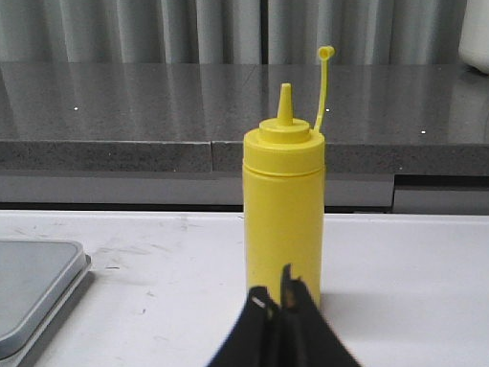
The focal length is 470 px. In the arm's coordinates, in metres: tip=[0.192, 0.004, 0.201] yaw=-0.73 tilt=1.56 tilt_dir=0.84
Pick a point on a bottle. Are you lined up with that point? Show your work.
Bottle: pixel (283, 212)
Going straight down, the gripper lands: below the image
Offset right in the image ~ 0.000 m
Offset up in the image ~ 0.211 m
Image right, in the arm's axes = (cos(yaw), sin(yaw)) = (cos(-0.73), sin(-0.73)) = (0.745, -0.667)
Image up, in the arm's axes = (-sin(yaw), cos(yaw)) = (0.667, 0.745)
Move = offset right * image right + offset up * image up = 0.000 * (0.745, -0.667) + 0.211 * (0.667, 0.745) = (0.141, 0.157) m
Goal = tip + move = (0.192, 0.004) + (0.141, 0.157) = (0.333, 0.161) m
Distance to move = sqrt(0.141**2 + 0.157**2) = 0.211 m
Lined up (within 0.02 m)? 0.211 >= 0.02, so no
